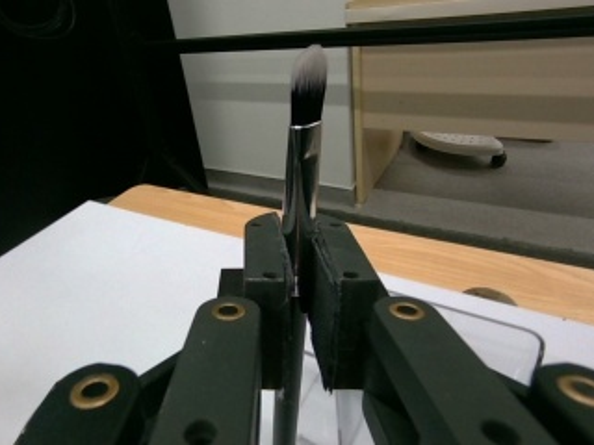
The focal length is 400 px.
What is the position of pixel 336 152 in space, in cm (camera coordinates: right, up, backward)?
(14.6, 26.2, -154.1)

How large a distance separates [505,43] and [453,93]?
0.602 feet

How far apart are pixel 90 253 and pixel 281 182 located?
4.149 ft

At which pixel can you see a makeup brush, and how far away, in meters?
[305, 139], 0.090 meters

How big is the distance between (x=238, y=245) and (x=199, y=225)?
104 mm

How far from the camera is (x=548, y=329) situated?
332mm

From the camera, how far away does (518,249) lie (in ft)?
4.374

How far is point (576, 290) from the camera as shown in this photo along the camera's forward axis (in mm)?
391

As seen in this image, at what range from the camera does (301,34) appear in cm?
104.8

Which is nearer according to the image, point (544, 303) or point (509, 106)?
point (544, 303)

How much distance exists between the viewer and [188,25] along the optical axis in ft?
4.930

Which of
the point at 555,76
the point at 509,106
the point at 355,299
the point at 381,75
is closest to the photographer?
the point at 355,299

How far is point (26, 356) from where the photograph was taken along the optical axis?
0.351 m

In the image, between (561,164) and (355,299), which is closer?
(355,299)

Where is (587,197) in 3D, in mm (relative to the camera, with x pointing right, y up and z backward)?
(1020, 89, -1526)

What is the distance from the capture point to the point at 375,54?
51.72 inches

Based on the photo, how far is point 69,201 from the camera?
1383 millimetres

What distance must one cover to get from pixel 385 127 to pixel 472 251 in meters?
1.067
